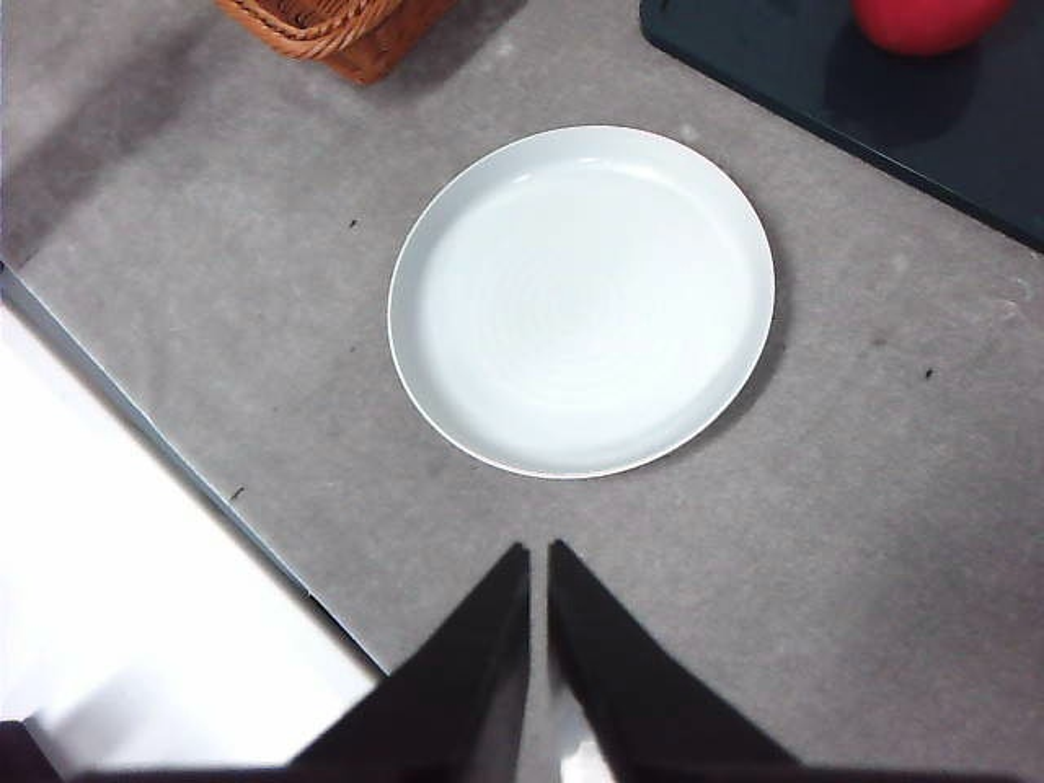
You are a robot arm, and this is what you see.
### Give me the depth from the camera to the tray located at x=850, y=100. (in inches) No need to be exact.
15 in.

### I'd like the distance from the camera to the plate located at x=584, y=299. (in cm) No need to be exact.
36 cm.

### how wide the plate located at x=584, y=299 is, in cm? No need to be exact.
19 cm.

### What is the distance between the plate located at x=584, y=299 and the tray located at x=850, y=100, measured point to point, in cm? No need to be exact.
17 cm.

